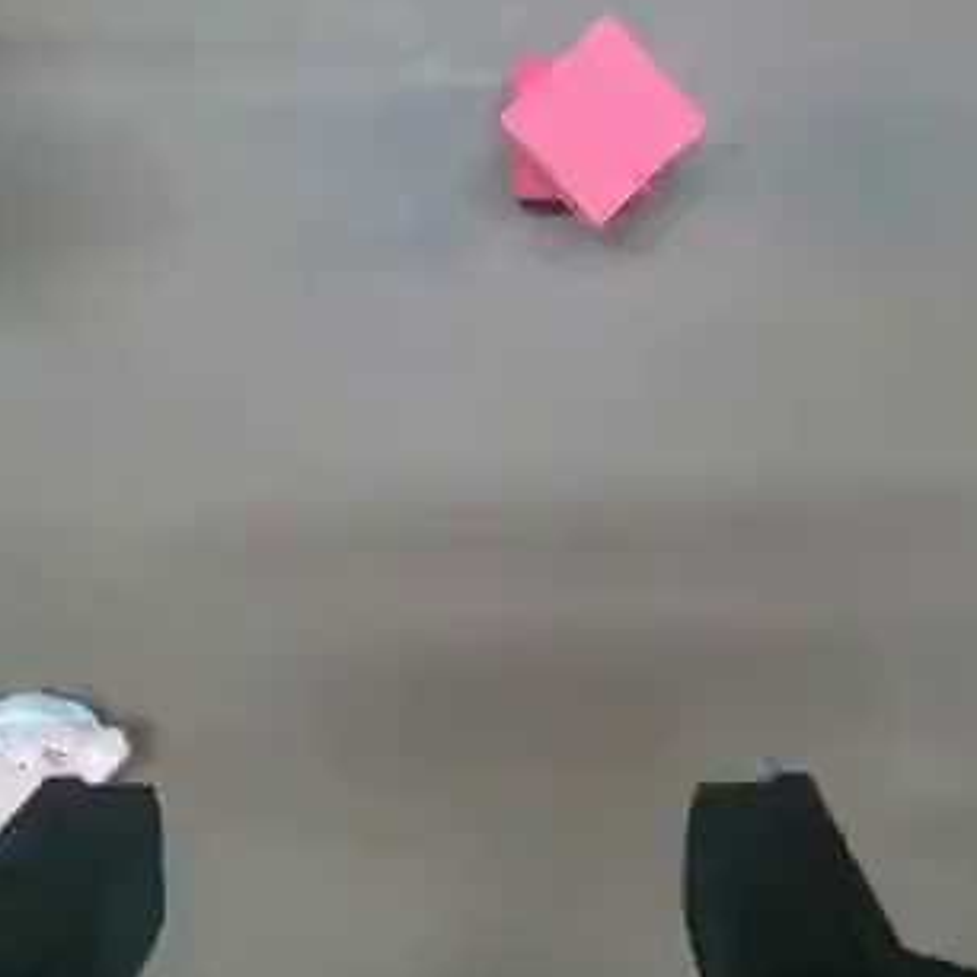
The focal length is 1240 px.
What does the block at pixel column 605, row 119 measure across? Use centimetres. Answer: 6.0 cm.
please estimate depth for the block at pixel column 605, row 119
Use centimetres. Answer: 48.7 cm.
